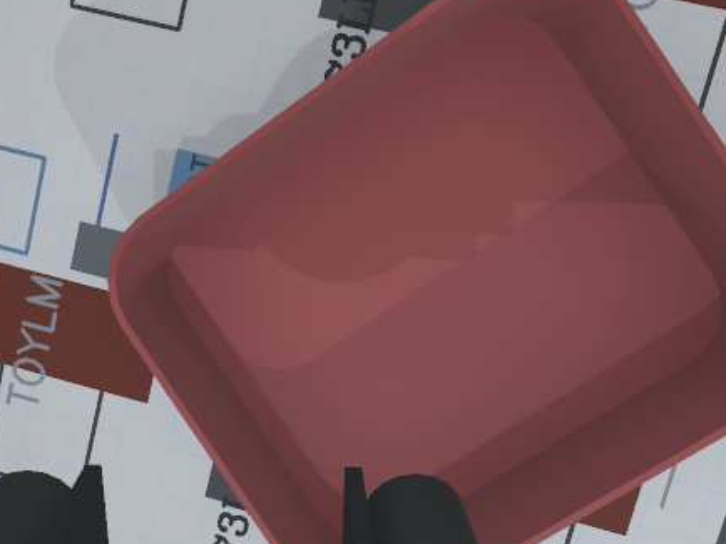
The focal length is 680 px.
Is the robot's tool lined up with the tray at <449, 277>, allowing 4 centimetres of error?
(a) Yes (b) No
b

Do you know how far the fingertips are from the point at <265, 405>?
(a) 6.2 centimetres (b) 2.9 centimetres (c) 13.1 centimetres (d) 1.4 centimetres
c

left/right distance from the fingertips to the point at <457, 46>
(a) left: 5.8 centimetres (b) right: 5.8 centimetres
b

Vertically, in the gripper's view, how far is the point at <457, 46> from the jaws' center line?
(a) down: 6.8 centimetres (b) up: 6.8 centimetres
b

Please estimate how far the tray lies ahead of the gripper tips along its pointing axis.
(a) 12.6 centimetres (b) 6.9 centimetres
a

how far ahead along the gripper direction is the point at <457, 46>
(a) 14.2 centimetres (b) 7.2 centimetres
a

